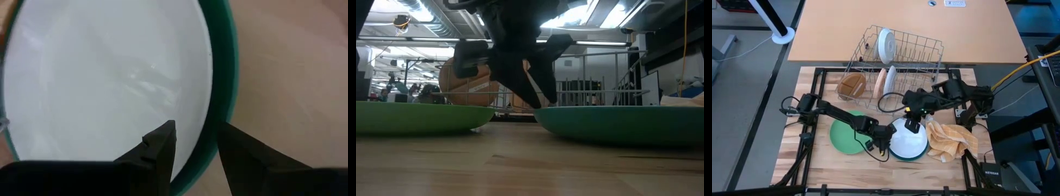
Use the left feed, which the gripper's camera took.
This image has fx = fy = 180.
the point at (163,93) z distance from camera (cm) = 14.5
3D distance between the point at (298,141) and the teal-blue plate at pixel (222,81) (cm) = 6.6
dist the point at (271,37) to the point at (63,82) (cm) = 20.0
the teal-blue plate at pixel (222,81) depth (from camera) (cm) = 12.5
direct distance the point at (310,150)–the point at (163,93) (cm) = 11.2
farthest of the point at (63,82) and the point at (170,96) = point at (63,82)
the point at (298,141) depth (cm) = 12.1
